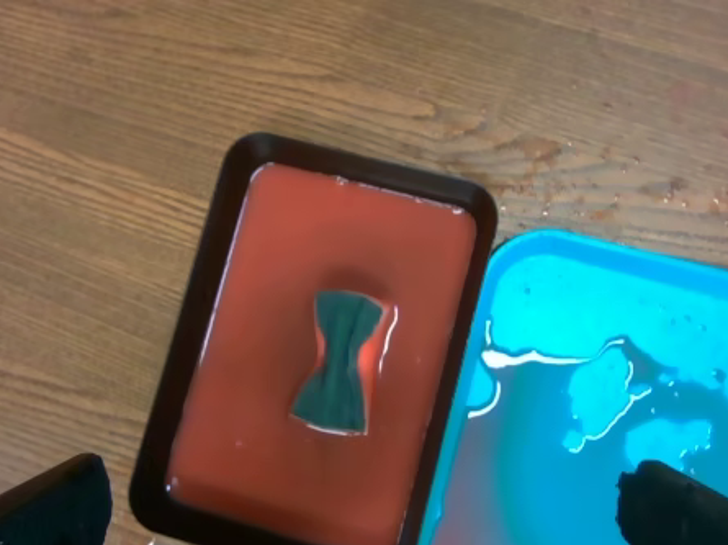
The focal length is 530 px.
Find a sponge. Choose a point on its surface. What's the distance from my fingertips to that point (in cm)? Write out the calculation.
Where the fingertips would meet: at (363, 484), depth ≈ 9.5 cm
Sponge: at (331, 403), depth ≈ 34.7 cm
Forward = object depth - fingertip depth = 34.7 - 9.5 = 25.2 cm
Right of the fingertips ≈ -2.3 cm
Down from the fingertips ≈ 3.6 cm
Straight-line distance = √(forward² + right² + down²) = √(25.2² + (-2.3)² + 3.6²) = 25.6 cm
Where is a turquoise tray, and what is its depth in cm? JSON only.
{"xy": [673, 360], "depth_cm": 36.3}
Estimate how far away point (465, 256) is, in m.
0.378
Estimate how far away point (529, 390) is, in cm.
36.8
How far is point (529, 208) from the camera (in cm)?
38.4
